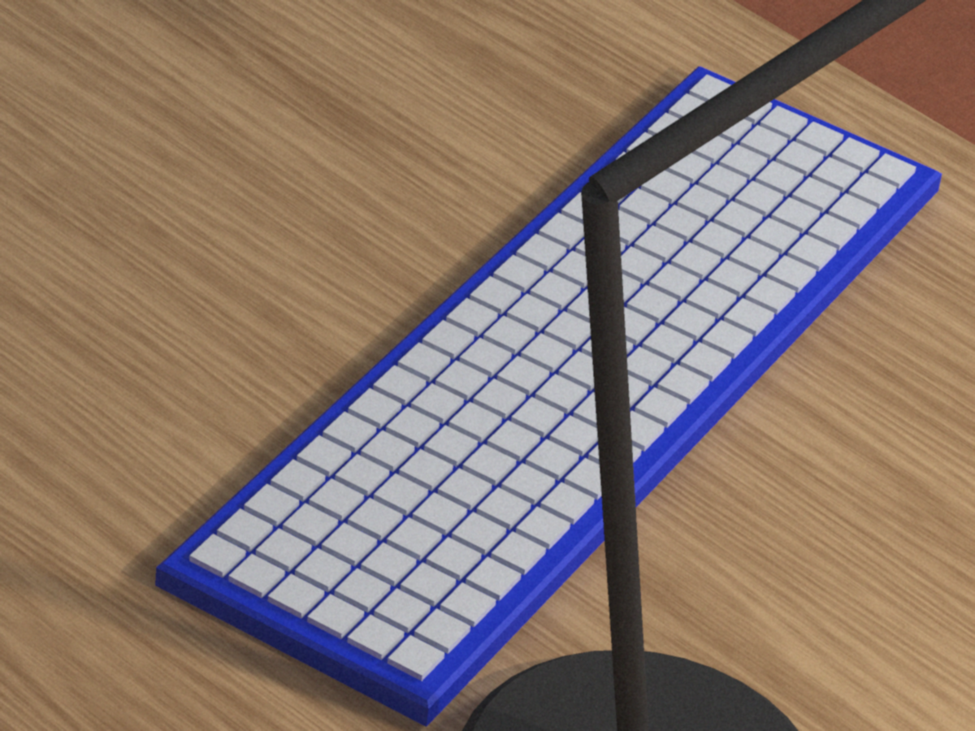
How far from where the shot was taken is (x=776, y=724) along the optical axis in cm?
162.2

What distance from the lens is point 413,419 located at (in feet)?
5.71

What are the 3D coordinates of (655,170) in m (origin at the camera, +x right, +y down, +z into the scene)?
(0.055, -0.064, 1.373)

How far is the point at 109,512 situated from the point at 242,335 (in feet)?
0.42

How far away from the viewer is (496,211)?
188.1 centimetres

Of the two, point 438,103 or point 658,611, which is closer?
point 658,611

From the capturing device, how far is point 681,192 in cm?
187.8

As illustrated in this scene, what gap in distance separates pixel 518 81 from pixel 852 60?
1426mm

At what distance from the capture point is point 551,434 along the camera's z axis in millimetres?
1742

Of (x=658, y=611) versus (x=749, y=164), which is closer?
(x=658, y=611)

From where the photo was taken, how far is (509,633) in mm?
1664

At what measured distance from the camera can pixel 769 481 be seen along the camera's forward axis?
5.767 feet

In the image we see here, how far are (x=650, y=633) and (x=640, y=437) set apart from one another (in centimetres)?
10.1

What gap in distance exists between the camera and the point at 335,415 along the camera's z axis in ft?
5.72

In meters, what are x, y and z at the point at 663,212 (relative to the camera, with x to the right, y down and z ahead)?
(0.079, -0.069, 1.869)

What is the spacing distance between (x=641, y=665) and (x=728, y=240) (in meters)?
0.36

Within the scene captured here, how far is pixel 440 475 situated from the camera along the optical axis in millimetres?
1716

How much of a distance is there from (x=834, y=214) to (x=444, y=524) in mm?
284

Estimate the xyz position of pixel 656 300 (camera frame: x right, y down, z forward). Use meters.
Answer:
(0.074, -0.028, 1.816)

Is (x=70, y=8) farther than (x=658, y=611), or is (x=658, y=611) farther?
(x=70, y=8)
